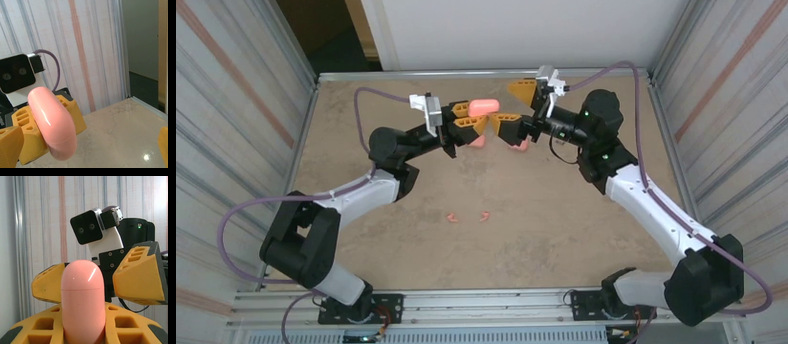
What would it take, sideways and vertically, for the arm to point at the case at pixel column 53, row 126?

Left by 2.4 centimetres and up by 1.2 centimetres

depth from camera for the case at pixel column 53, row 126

About 8.4 centimetres

